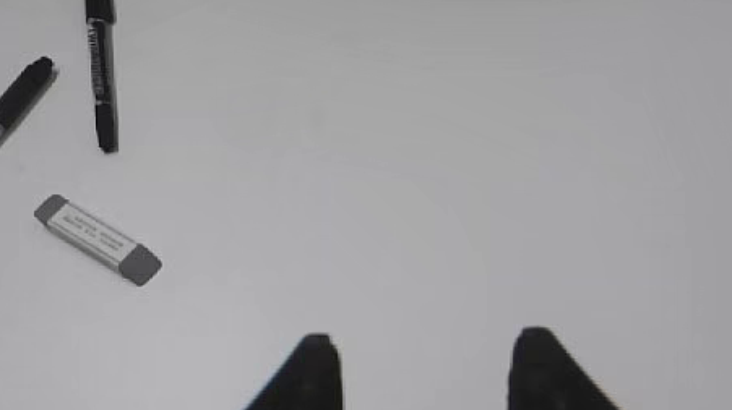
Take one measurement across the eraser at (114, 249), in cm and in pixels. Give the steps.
True size ≈ 6.2 cm
Edges: (42, 204), (154, 274)
Apparent size = √((154 - 42)² + (274 - 204)²) = 132 px
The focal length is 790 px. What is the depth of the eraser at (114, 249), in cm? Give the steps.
Distance from the camera = focal length × true size / apparent size = 790 × 6.2 / 132 = 37.1 cm
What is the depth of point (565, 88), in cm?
43.3
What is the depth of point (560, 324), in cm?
35.5
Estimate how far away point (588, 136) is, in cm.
41.5
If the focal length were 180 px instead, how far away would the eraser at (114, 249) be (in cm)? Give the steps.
Distance from the camera = focal length × true size / apparent size = 180 × 6.2 / 132 = 8.5 cm
